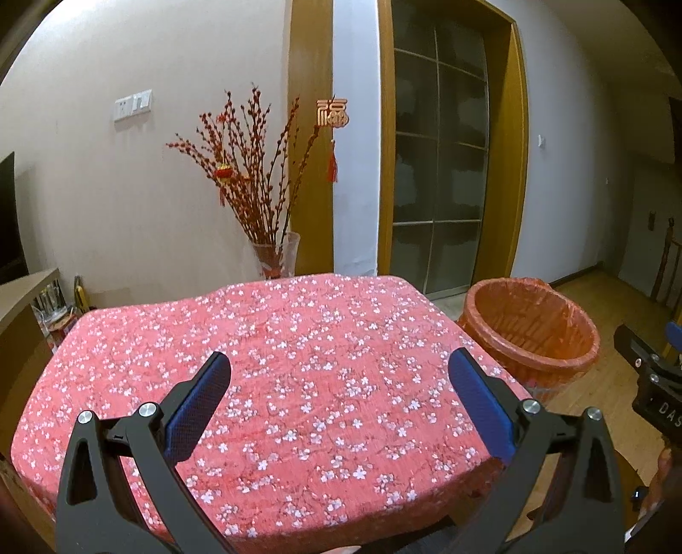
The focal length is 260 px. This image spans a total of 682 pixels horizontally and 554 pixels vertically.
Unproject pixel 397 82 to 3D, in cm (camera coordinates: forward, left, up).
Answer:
(109.7, -30.5, 104.4)

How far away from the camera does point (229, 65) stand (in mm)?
644

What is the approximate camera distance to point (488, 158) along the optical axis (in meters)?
1.458

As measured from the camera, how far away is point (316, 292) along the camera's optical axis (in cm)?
46.0

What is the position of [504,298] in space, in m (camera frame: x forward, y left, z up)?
(0.497, -0.362, -0.046)

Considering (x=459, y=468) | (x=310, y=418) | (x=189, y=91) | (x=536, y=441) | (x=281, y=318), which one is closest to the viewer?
(x=536, y=441)

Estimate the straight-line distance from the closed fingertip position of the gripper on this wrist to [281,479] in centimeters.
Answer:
15.0

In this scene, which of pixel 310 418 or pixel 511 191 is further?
pixel 511 191

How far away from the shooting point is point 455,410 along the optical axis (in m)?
0.237

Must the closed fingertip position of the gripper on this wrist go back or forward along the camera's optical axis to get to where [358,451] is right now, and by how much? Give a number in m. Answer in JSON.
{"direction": "forward", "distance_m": 0.069}

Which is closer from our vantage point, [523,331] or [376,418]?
[376,418]

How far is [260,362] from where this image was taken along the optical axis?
0.308 m

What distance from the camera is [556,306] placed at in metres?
0.426

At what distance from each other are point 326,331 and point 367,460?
0.204 metres

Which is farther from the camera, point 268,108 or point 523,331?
point 268,108

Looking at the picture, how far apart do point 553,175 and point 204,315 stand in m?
2.228

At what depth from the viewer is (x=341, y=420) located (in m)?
0.233

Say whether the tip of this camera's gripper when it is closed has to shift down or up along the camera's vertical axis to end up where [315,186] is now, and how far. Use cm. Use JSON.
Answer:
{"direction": "up", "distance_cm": 36.8}

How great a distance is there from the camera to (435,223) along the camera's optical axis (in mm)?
1541

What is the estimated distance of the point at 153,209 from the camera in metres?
0.773

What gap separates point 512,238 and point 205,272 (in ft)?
5.622

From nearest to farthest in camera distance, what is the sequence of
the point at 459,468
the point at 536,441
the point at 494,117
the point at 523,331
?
the point at 536,441 → the point at 459,468 → the point at 523,331 → the point at 494,117

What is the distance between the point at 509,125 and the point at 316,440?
6.058ft

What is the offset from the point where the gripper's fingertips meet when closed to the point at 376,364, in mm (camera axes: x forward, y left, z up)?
(176, -44, -71)

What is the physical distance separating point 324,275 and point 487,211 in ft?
5.131

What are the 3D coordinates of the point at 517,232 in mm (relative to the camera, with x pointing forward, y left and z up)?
(1394, -1134, 286)

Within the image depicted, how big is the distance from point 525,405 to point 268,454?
0.710 feet
